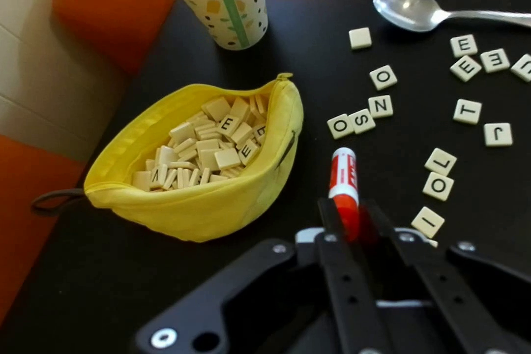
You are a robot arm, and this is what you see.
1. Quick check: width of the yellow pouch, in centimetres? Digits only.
17.1
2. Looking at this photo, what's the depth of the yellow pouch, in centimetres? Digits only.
28.0
